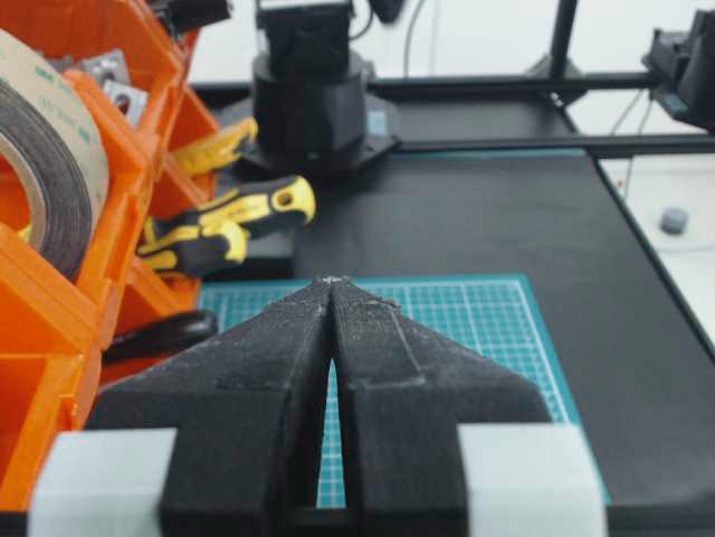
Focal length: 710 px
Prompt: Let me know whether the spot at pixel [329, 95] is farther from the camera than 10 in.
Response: Yes

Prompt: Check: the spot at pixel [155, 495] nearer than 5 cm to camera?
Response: No

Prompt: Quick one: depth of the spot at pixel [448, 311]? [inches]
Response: Roughly 23.2 in from the viewpoint.

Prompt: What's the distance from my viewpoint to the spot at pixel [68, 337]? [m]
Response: Somewhere near 0.209 m.

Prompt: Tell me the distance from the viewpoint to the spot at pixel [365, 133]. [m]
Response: I'd say 0.783 m.

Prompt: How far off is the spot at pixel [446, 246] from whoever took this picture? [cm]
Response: It's roughly 66.2 cm from the lens.

